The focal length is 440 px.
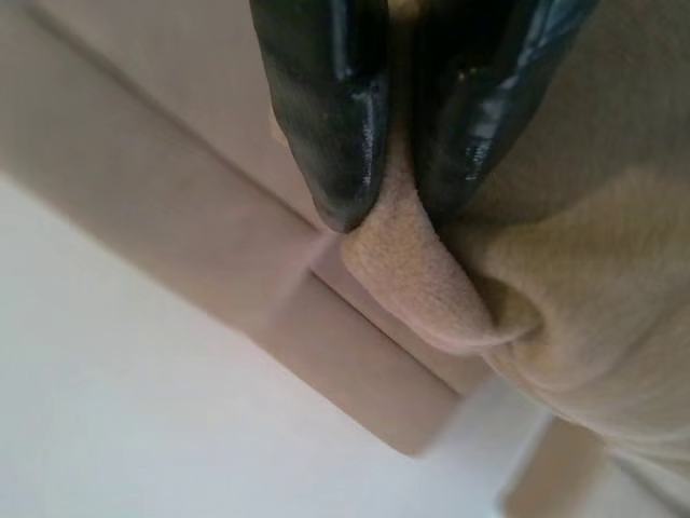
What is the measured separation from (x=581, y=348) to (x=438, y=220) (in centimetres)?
4.8

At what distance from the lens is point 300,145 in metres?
0.067

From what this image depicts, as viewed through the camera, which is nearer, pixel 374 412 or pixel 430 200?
pixel 430 200

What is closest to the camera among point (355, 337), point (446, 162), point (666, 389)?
point (446, 162)

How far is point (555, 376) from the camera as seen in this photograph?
99mm

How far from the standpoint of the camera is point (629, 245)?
81mm

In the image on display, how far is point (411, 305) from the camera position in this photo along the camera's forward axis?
3.28 inches

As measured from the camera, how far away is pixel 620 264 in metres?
0.082

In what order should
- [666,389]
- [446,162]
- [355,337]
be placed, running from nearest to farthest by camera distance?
[446,162]
[666,389]
[355,337]

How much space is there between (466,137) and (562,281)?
1.59 inches

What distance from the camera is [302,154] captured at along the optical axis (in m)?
0.068

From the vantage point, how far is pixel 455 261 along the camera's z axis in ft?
0.269

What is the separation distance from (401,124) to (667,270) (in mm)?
56

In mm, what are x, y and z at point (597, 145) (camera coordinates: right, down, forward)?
(47, -20, 81)

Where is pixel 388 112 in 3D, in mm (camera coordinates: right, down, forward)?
(6, -20, 63)

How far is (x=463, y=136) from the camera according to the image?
6.1cm

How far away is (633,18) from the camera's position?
7.3 cm

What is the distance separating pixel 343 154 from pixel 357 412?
3.052 feet

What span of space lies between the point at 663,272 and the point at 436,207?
1.73 inches

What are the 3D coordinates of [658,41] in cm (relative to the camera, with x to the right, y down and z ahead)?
(5.3, -3.6, 7.3)

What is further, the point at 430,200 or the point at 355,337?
the point at 355,337

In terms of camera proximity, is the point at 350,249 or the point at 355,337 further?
the point at 355,337

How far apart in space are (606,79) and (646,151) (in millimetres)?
15
